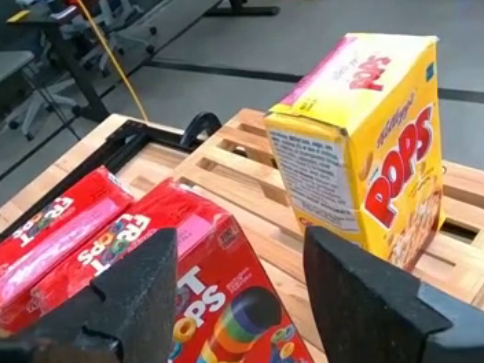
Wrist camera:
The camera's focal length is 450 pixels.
Q1. Distance of the pink-red box seen at column 223, row 292 from the lens? In inches, please.
A1. 7 in

